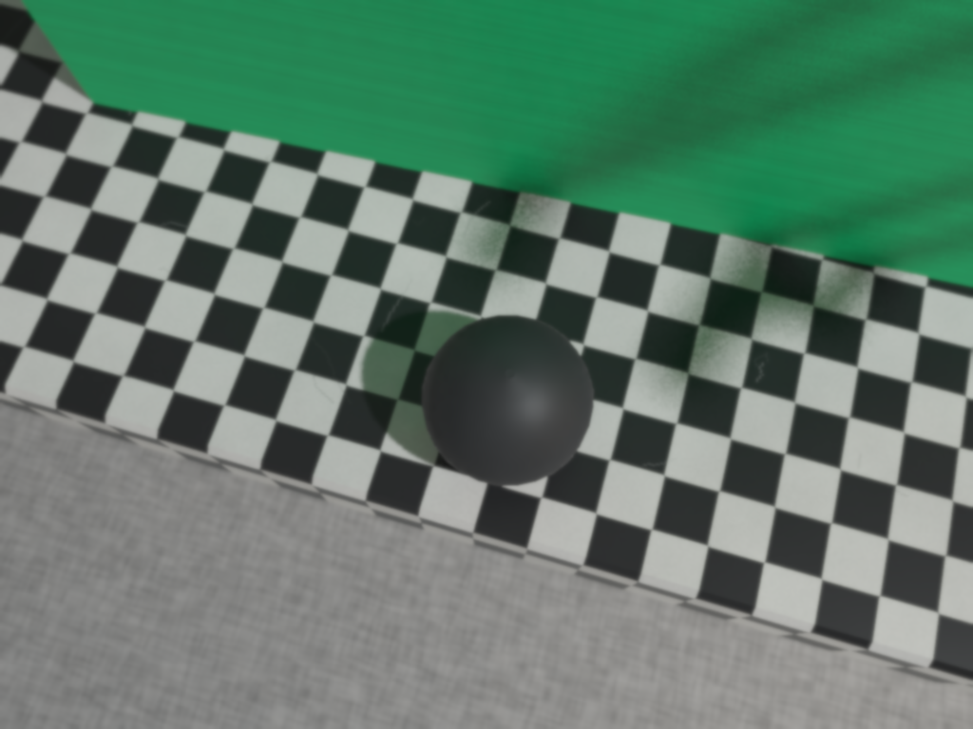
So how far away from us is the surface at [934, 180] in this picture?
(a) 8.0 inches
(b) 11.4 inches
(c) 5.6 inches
a
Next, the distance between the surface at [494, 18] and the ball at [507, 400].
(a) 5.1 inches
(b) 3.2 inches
b
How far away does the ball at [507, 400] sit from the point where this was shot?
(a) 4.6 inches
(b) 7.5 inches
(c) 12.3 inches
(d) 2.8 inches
b
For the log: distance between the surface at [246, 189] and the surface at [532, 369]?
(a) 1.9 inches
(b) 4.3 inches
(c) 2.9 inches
b
